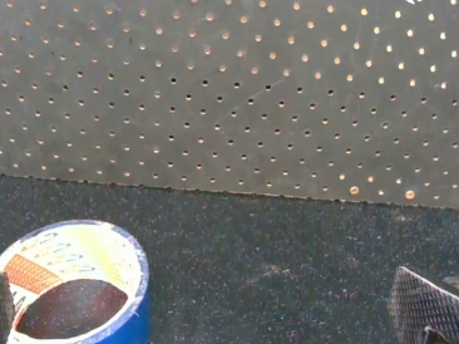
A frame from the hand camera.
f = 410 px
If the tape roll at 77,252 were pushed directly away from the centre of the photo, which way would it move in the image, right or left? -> Left
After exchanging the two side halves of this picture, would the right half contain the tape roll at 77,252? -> Yes
